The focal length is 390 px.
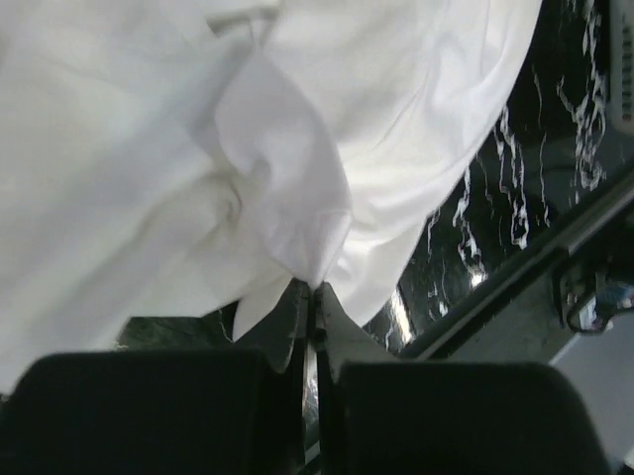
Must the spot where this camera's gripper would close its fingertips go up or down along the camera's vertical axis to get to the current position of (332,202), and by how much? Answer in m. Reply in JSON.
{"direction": "up", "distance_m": 0.034}

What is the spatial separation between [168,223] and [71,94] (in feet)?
0.214

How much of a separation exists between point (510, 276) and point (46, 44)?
14.36 inches

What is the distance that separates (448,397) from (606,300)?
1.651ft

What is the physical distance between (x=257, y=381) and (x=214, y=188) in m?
0.163

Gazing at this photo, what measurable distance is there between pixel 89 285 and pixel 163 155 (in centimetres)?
6.8

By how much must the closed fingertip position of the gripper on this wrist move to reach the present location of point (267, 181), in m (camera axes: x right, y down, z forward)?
(-0.019, -0.044, 0.009)

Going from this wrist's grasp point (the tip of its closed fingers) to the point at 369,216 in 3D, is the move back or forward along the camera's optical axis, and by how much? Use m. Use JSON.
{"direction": "forward", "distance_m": 0.042}

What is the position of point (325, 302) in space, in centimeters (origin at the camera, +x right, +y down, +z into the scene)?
(0.2, 1.8, 11.6)

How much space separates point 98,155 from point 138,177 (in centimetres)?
1.8

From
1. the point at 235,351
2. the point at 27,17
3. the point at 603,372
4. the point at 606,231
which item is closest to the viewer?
the point at 235,351

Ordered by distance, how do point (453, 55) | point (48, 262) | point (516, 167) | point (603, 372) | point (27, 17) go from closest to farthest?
point (27, 17)
point (48, 262)
point (453, 55)
point (516, 167)
point (603, 372)

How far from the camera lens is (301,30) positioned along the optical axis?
165 millimetres

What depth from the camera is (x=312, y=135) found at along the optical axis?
157mm

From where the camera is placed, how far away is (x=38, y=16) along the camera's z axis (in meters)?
0.141

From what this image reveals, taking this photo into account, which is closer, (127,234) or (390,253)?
(127,234)

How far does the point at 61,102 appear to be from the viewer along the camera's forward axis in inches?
6.09

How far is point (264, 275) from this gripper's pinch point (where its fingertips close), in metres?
0.065

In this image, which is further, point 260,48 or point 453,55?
point 453,55

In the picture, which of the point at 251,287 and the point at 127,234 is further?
the point at 251,287

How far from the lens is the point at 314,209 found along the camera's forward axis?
6.01 inches

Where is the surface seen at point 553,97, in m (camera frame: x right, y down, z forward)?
(0.196, -0.120, 0.319)

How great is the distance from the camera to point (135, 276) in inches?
7.21

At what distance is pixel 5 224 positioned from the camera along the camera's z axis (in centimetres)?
15.6

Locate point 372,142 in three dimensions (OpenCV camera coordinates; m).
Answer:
(0.025, -0.046, 0.179)

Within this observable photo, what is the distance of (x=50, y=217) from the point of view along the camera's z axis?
162 millimetres

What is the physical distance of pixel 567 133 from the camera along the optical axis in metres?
0.340
